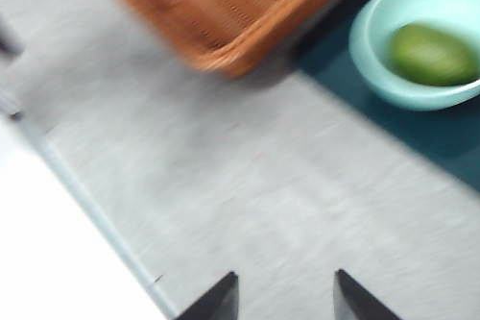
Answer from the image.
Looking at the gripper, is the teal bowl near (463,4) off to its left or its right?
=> right
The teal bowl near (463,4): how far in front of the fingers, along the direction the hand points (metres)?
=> 0.293 metres
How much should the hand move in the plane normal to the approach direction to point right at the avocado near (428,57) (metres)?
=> right 0.114 metres and up 0.039 metres
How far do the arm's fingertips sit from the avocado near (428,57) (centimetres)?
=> 27.8 centimetres
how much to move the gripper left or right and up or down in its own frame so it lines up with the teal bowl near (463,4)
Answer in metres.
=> right 0.151 metres and up 0.079 metres
